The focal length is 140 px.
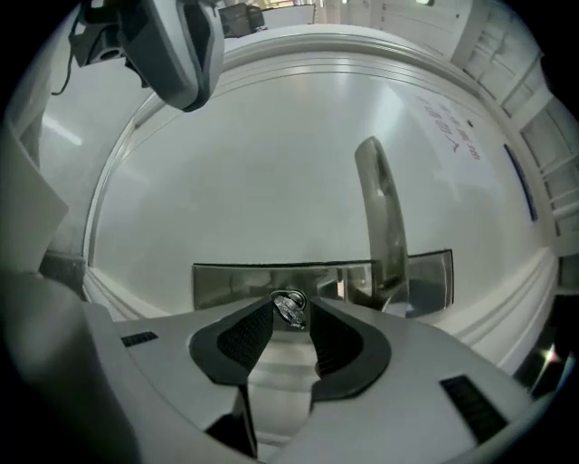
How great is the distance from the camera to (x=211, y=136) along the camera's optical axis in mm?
207

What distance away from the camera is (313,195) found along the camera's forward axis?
0.503 feet

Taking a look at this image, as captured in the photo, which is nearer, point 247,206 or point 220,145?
point 247,206

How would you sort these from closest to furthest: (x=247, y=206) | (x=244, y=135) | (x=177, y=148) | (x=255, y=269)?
1. (x=255, y=269)
2. (x=247, y=206)
3. (x=244, y=135)
4. (x=177, y=148)

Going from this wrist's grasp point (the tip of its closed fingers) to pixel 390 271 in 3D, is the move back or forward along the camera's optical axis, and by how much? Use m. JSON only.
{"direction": "back", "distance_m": 0.040}

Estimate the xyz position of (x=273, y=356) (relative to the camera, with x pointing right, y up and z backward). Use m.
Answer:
(-0.017, -0.120, -0.101)

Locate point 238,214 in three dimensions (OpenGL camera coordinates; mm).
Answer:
(-66, 20, -163)

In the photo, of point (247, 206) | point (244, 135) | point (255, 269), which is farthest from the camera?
point (244, 135)

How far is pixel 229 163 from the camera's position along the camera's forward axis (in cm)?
18.3

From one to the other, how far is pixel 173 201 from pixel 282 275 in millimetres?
222

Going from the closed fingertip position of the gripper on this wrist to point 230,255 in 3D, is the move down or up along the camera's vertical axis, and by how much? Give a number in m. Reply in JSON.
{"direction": "up", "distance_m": 0.024}

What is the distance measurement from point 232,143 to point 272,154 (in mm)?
83

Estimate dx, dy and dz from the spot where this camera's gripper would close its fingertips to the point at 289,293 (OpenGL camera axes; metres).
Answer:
(0.006, -0.008, -0.018)

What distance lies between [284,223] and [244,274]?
7.1cm

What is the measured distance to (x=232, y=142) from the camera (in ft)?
0.63

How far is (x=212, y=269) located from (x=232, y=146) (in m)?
0.19

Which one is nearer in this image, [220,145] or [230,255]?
[230,255]

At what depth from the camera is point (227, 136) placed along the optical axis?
19.9 cm

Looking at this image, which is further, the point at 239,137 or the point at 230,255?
the point at 239,137

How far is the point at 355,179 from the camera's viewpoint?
0.489ft

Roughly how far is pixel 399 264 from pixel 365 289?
0.06 metres

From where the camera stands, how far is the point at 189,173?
19.5 centimetres

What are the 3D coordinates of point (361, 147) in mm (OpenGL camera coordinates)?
(53, 63, -87)

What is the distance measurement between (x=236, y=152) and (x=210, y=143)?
0.248 ft

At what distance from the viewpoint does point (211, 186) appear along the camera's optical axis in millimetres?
180

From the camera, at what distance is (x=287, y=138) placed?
0.581 ft

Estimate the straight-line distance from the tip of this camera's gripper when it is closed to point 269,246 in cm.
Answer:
5.7
